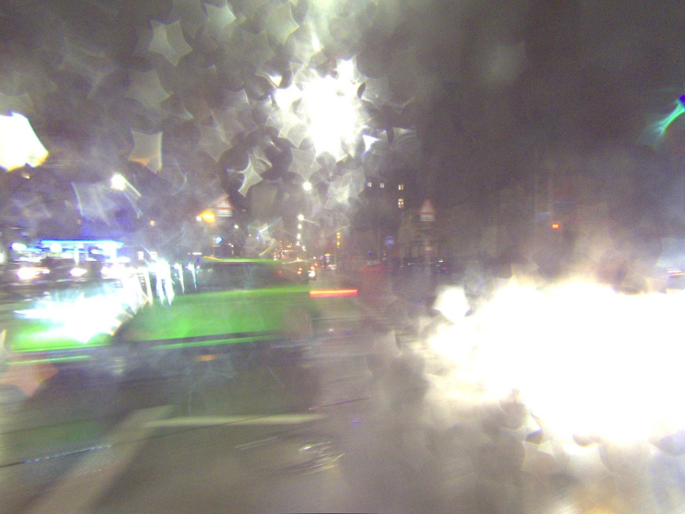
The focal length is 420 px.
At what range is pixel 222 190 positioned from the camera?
804 inches

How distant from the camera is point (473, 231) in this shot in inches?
1440

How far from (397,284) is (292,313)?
1668 cm

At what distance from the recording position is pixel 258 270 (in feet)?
20.6

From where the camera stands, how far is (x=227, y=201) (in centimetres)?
2052

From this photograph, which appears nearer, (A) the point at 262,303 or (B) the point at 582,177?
(A) the point at 262,303

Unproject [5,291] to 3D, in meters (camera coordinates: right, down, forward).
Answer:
(-13.76, 1.36, 16.91)

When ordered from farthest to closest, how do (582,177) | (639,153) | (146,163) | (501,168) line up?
(639,153) → (501,168) → (582,177) → (146,163)

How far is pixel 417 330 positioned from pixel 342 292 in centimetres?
205

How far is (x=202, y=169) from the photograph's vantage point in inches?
792

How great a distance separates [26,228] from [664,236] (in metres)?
80.2

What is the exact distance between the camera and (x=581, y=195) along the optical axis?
29.0 metres

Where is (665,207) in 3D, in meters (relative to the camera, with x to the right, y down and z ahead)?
(28.02, -4.14, 37.30)

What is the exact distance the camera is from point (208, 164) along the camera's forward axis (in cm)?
2008

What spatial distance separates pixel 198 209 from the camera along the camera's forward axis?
2034 centimetres

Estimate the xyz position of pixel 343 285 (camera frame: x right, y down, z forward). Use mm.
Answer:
(17, 435, 6563)

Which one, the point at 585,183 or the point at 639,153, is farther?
the point at 639,153

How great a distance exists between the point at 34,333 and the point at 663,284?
9281 millimetres

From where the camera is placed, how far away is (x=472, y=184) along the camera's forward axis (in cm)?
3784

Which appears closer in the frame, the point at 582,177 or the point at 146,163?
the point at 146,163

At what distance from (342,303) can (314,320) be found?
494 millimetres

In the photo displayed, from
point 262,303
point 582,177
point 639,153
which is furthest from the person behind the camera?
point 639,153

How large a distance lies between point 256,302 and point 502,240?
31363mm
